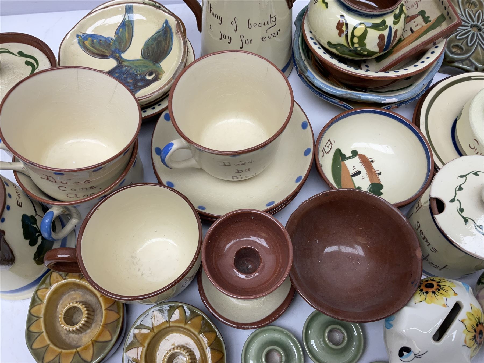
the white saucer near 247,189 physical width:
6 in
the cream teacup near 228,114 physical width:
5 in
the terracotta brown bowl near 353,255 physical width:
5 in
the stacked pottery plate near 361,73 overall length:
5 in
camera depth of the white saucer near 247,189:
19 in
